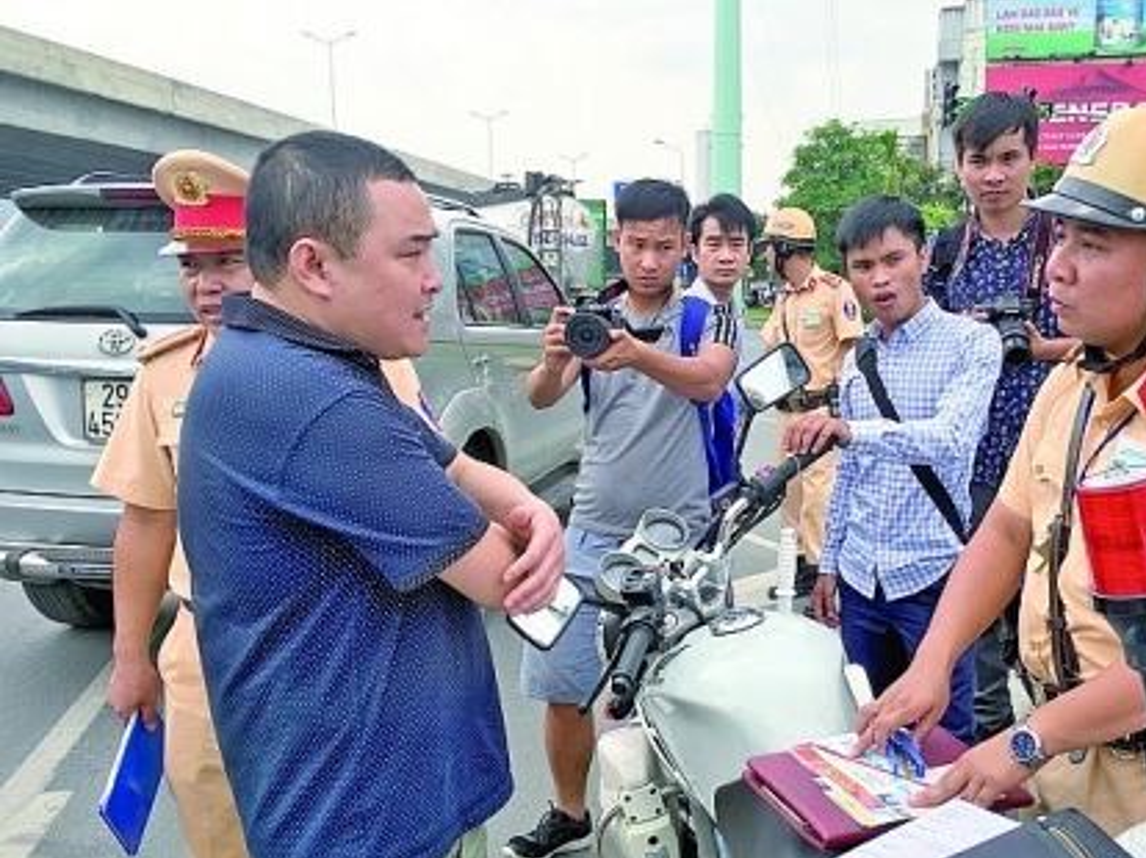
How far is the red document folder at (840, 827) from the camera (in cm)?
152.0
